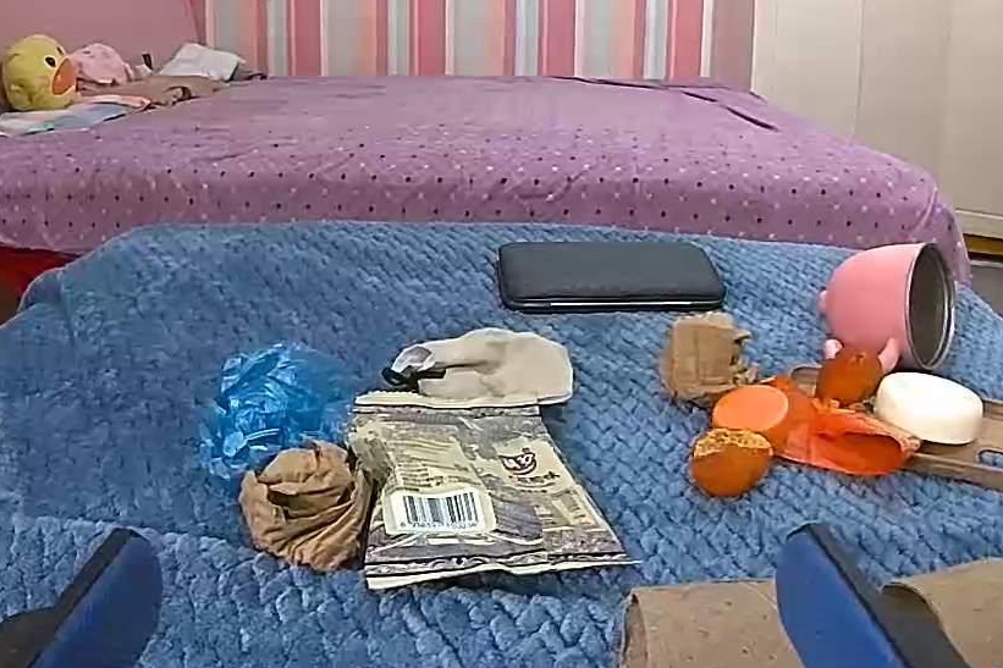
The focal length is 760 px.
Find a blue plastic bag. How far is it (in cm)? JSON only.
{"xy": [264, 392], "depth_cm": 30.3}
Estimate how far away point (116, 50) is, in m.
2.319
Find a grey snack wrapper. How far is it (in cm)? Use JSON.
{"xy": [478, 496], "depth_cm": 27.0}
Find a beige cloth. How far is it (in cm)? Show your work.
Pixel: (490, 368)
Opposite edges: (386, 368), (572, 368)
Size in the image = 572 - 386 = 186 px
Real size ≈ 9.2 cm
Distance = focal length · real size / size in the image = 760 · 9.2 / 186 = 37.6 cm
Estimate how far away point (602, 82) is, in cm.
262.5
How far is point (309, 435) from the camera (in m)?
0.313
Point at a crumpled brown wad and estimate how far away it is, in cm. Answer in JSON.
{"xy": [307, 502], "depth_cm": 25.8}
